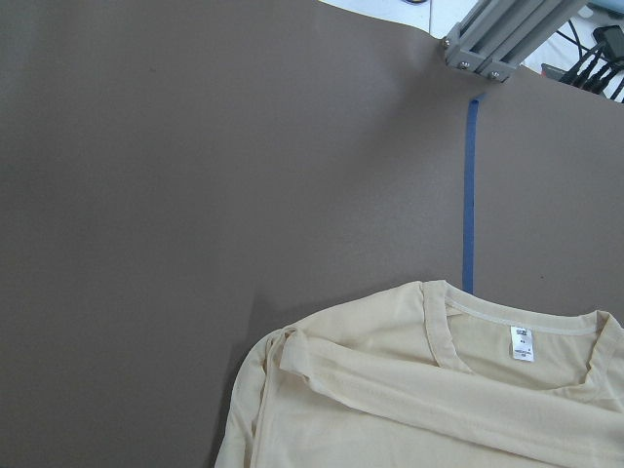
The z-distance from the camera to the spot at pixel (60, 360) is 27.5 cm.
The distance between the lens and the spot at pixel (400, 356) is 33.5 cm.
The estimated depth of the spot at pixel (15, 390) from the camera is 26.4 cm.
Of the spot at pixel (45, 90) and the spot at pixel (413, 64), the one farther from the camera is the spot at pixel (413, 64).
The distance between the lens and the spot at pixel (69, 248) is 29.4 cm.
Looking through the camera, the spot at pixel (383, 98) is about 39.8 cm away.
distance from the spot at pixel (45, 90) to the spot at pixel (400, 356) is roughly 31.8 cm
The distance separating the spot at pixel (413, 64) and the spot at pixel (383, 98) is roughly 5.3 cm.
